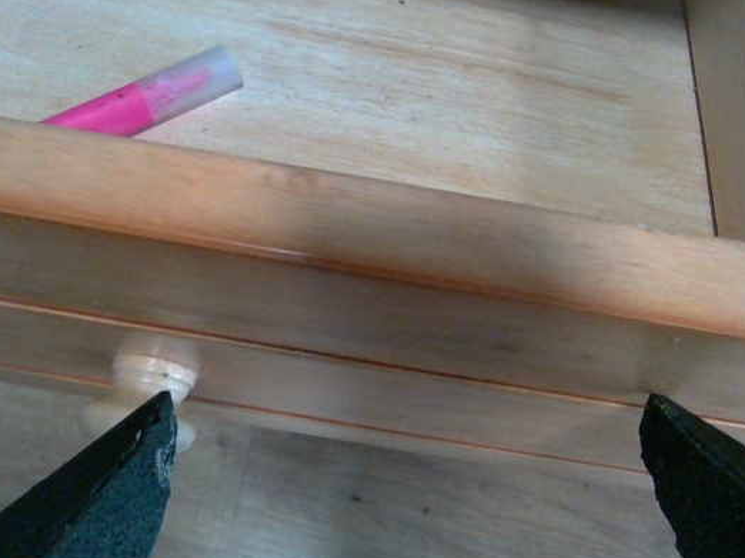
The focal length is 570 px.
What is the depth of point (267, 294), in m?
0.079
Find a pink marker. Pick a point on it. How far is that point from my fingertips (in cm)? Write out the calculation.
Where the fingertips would meet: pixel (397, 404), depth ≈ 10.0 cm
Pink marker: pixel (191, 83), depth ≈ 19.3 cm
Forward = object depth - fingertip depth = 19.3 - 10.0 = 9.3 cm
Right of the fingertips ≈ -6.3 cm
Down from the fingertips ≈ -8.8 cm
Straight-line distance = sqrt(forward^2 + right^2 + down^2) = sqrt(9.3^2 + (-6.3)^2 + (-8.8)^2) = 14.3 cm
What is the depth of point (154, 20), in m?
0.210
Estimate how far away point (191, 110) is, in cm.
19.6
